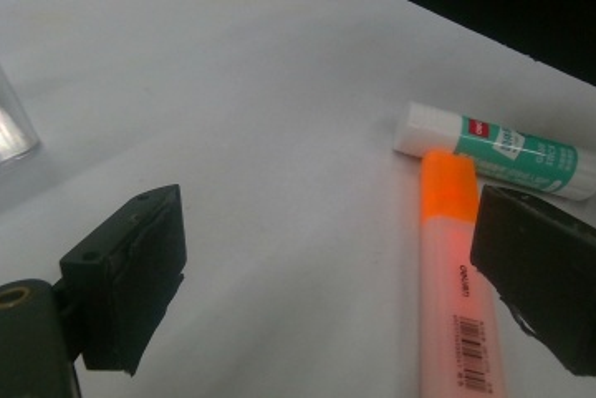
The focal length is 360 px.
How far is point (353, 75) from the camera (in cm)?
23.1
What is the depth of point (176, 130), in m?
0.179
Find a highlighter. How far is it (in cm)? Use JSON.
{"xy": [461, 352], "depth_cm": 11.7}
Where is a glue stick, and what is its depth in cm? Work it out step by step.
Position in the image: (528, 161)
Opposite edges: (495, 176), (508, 130)
Size in the image = sqrt((508 - 495)^2 + (176 - 130)^2) = 48 px
True size: about 2.3 cm
Depth = focal length * true size / size in the image = 360 * 2.3 / 48 = 17.2 cm
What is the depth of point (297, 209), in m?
0.160
